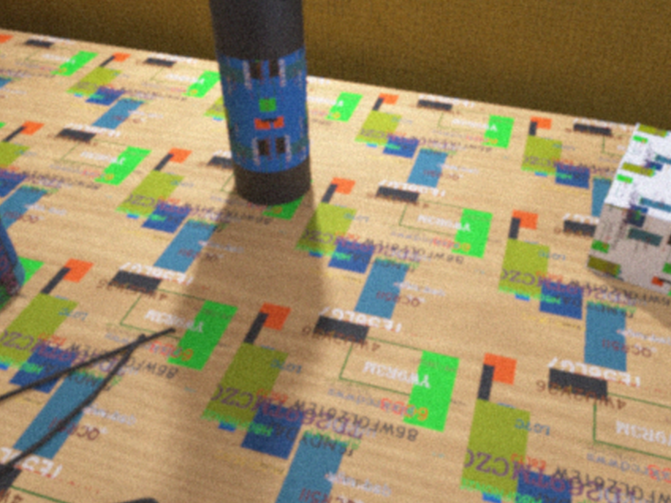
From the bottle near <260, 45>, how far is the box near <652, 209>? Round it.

0.34 meters.

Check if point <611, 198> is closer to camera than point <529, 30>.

Yep.

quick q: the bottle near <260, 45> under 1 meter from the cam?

Yep.

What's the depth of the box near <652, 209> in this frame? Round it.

0.51 meters.

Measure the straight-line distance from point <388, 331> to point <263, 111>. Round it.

0.21 meters.

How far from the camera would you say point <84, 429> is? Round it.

0.47 meters.

